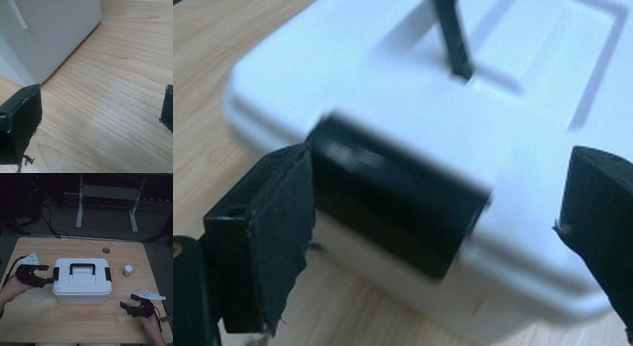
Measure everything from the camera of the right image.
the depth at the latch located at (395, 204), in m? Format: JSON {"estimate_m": 0.136}
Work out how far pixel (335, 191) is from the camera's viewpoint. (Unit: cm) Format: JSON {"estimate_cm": 13.3}
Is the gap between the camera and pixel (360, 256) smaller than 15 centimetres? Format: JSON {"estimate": false}
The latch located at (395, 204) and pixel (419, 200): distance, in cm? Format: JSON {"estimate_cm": 0.8}
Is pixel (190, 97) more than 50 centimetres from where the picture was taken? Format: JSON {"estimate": false}
